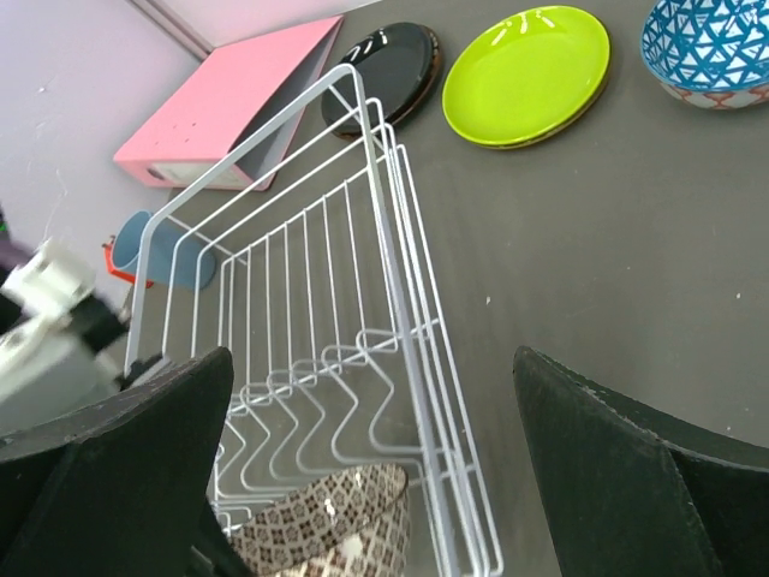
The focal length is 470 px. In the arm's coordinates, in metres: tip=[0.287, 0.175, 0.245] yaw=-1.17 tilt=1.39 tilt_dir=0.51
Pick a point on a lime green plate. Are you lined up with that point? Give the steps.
Lime green plate: pixel (530, 75)
Going straight down, the gripper lands at: (554, 455)
Offset right in the picture: about 0.043 m (measured parallel to the ground, though from here the point appears left of the landing spot)
Offset up in the picture: about 0.334 m
Picture right, in the arm's axes = (cos(yaw), sin(yaw)) = (cos(-1.17), sin(-1.17)) = (0.390, -0.921)
Picture up, in the arm's axes = (-sin(yaw), cos(yaw)) = (0.921, 0.390)
Move = offset right * picture right + offset up * picture up = 0.043 * (0.390, -0.921) + 0.334 * (0.921, 0.390) = (0.324, 0.091) m
New position = tip + move = (0.287, 0.175) + (0.324, 0.091) = (0.611, 0.266) m
Distance to move = sqrt(0.324^2 + 0.091^2) = 0.337 m
Lined up (within 0.02 m)? 0.337 >= 0.02, so no
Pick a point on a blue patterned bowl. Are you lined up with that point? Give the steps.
Blue patterned bowl: pixel (703, 47)
Going straight down, the gripper lands at: (554, 455)
Offset right in the picture: about 0.167 m
Offset up in the picture: about 0.277 m
Picture right, in the arm's axes = (cos(yaw), sin(yaw)) = (cos(-1.17), sin(-1.17)) = (0.390, -0.921)
Picture up, in the arm's axes = (-sin(yaw), cos(yaw)) = (0.921, 0.390)
Move = offset right * picture right + offset up * picture up = 0.167 * (0.390, -0.921) + 0.277 * (0.921, 0.390) = (0.320, -0.046) m
New position = tip + move = (0.287, 0.175) + (0.320, -0.046) = (0.607, 0.129) m
Distance to move = sqrt(0.320^2 + (-0.046)^2) = 0.323 m
Lined up (within 0.02 m)? 0.323 >= 0.02, so no
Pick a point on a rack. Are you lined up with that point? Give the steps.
Rack: pixel (321, 303)
Going straight down, the gripper lands at: (554, 455)
Offset right in the picture: about -0.209 m
Offset up in the picture: about 0.170 m
Picture right, in the arm's axes = (cos(yaw), sin(yaw)) = (cos(-1.17), sin(-1.17)) = (0.390, -0.921)
Picture up, in the arm's axes = (-sin(yaw), cos(yaw)) = (0.921, 0.390)
Move = offset right * picture right + offset up * picture up = -0.209 * (0.390, -0.921) + 0.170 * (0.921, 0.390) = (0.075, 0.259) m
New position = tip + move = (0.287, 0.175) + (0.075, 0.259) = (0.362, 0.434) m
Distance to move = sqrt(0.075^2 + 0.259^2) = 0.270 m
Lined up (within 0.02 m)? 0.270 >= 0.02, so no
